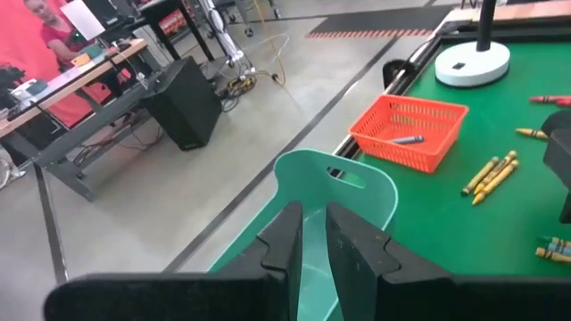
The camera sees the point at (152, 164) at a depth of 2.64 m.
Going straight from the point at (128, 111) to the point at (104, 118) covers 0.20 m.
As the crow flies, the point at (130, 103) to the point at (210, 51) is 1.52 m.
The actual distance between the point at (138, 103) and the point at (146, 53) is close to 0.48 m.
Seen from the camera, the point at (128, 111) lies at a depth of 2.53 m.
